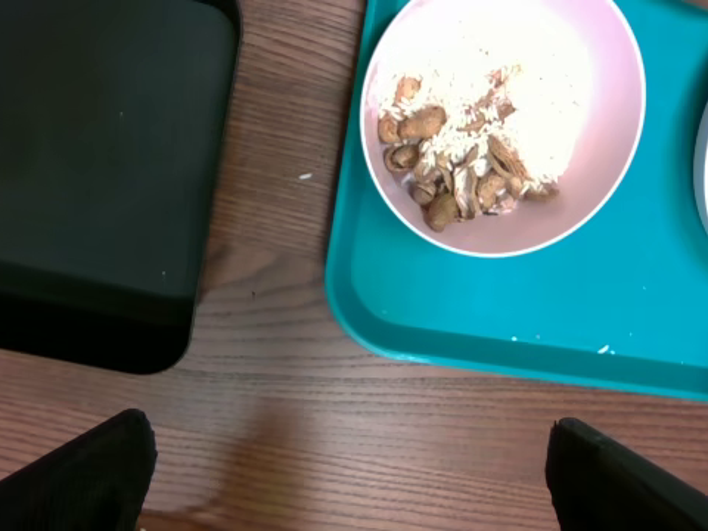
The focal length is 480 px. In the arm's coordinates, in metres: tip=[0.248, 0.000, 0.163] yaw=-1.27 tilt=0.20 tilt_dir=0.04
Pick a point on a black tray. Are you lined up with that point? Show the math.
Black tray: at (53, 98)
Where the gripper would land: (334, 254)
Offset right in the picture ≈ -0.137 m
Offset up in the picture ≈ 0.076 m
Picture right, in the arm's axes = (cos(yaw), sin(yaw)) = (cos(-1.27), sin(-1.27)) = (0.296, -0.955)
Picture up, in the arm's axes = (-sin(yaw), cos(yaw)) = (0.955, 0.296)
Move = offset right × picture right + offset up × picture up = -0.137 × (0.296, -0.955) + 0.076 × (0.955, 0.296) = (0.032, 0.153) m
Target = tip + move = (0.248, 0.000) + (0.032, 0.153) = (0.280, 0.153) m
Distance to move = √(0.032² + 0.153²) = 0.156 m
Lined up (within 0.02 m)? 0.156 ≥ 0.02, so no
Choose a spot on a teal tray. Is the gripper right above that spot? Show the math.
Teal tray: at (632, 288)
Where the gripper would land: (334, 254)
Offset right in the picture ≈ 0.170 m
Offset up in the picture ≈ -0.022 m
Picture right, in the arm's axes = (cos(yaw), sin(yaw)) = (cos(-1.27), sin(-1.27)) = (0.296, -0.955)
Picture up, in the arm's axes = (-sin(yaw), cos(yaw)) = (0.955, 0.296)
Move = offset right × picture right + offset up × picture up = 0.170 × (0.296, -0.955) + (-0.022) × (0.955, 0.296) = (0.029, -0.169) m
Target = tip + move = (0.248, 0.000) + (0.029, -0.169) = (0.277, -0.169) m
Distance to move = √(0.029² + (-0.169)²) = 0.171 m
Lined up (within 0.02 m)? 0.171 ≥ 0.02, so no
